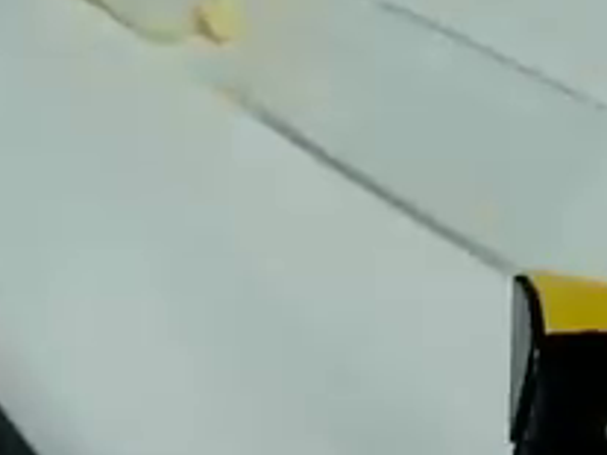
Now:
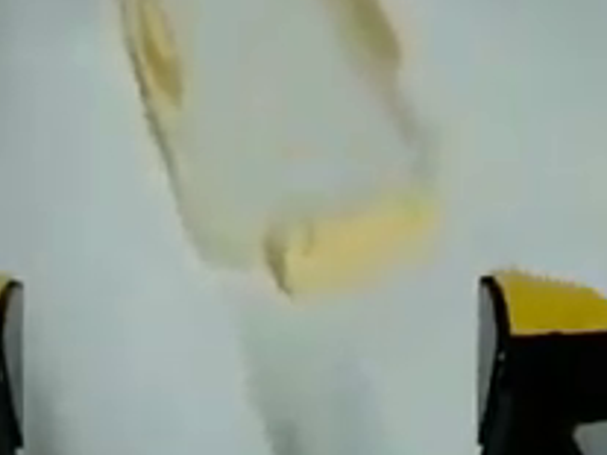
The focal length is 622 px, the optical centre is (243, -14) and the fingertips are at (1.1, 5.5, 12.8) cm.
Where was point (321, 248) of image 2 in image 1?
[223, 1]
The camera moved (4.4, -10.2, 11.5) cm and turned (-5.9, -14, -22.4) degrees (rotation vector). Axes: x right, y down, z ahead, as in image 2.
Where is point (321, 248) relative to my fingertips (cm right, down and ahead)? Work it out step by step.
Same point in image 1: (223, 1)
Lens distortion: significant, but it mostly cancels in the depth
Without the rotation = (223, 1) rotated by (5.9, 14, 22.4) degrees = (382, -41)
Shift in y = -41 - 248 = -289 px
Pixels from centre = -41 - (-14) = -27 px
Depth = (focal length · move down - pixels from centre · move ahead) / shift = (622 · (-10.2) - (-27) · 11.5) / (-289) = (-6344.4 - (-310.5)) / (-289) = -6033.9 / (-289) = 20.9 cm
Right of the camera ≈ 2.8 cm
Down from the camera ≈ 9.4 cm
From the fingertips = (right, down, depth) - fingertips = (2.8, 9.4, 20.9) - (1.1, 5.5, 12.8) = (1.7, 3.9, 8.1) cm
Is that point where the fingertips would close? no
